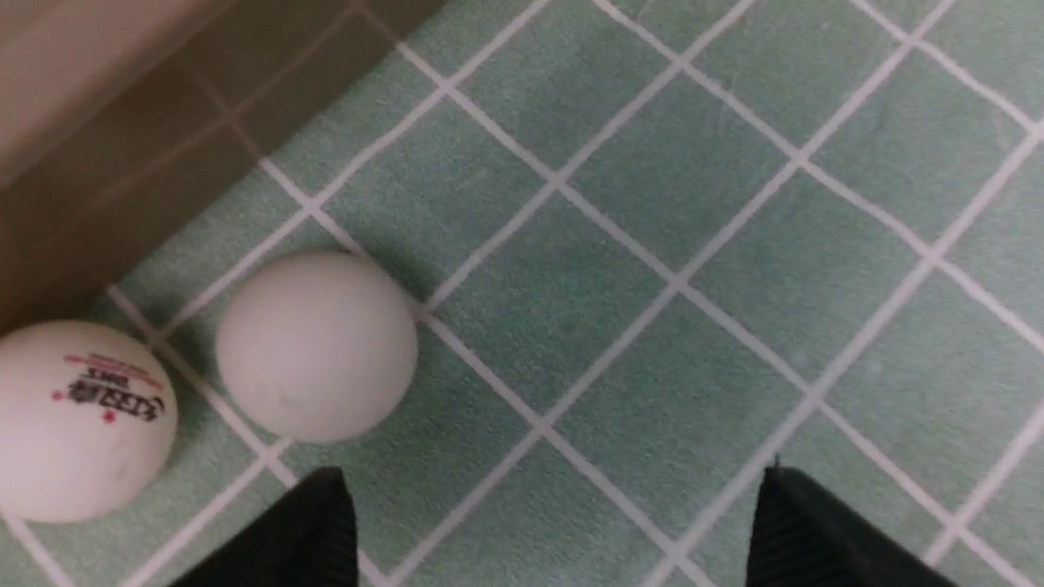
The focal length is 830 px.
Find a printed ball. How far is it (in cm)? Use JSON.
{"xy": [61, 421], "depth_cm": 14.9}
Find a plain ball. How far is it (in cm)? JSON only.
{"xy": [316, 347], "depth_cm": 16.2}
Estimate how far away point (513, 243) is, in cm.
20.7
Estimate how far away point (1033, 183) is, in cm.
21.6
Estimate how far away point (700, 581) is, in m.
0.18
